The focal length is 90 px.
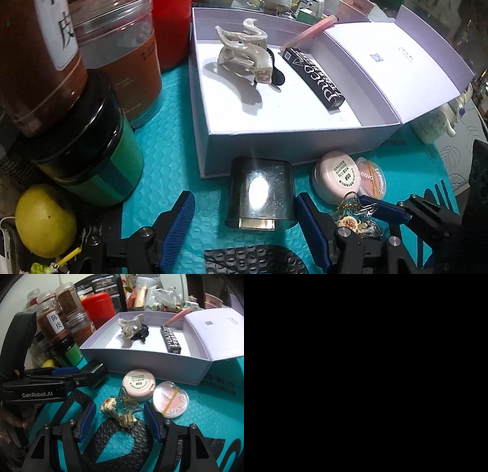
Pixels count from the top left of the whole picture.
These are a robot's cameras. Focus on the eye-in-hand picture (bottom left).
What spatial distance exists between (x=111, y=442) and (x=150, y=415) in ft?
0.217

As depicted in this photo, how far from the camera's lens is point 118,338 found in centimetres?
25.6

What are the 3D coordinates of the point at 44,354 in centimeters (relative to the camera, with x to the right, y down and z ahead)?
(-26.0, -8.1, 23.7)

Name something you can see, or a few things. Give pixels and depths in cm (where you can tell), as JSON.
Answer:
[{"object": "clear blush compact", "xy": [170, 400]}, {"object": "pink round compact", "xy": [139, 385], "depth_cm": 12.7}]

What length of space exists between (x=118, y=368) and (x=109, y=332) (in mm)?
142

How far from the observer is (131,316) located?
0.269 m

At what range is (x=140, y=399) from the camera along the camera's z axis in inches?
5.00

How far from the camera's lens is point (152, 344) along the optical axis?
0.209 meters

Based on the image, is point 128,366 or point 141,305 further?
point 141,305

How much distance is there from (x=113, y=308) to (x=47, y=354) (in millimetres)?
257

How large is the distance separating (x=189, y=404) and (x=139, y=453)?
0.100 m

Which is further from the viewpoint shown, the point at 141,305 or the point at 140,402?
the point at 141,305

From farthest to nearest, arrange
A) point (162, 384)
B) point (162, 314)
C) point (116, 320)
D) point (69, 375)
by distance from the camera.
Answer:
point (116, 320), point (162, 314), point (162, 384), point (69, 375)

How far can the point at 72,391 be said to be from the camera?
0.176 meters

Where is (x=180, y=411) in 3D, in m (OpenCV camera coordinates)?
(0.079, 0.044, 0.100)

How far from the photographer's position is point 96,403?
149mm

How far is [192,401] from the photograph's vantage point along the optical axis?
10.9 centimetres

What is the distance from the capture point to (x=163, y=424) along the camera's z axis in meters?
0.072
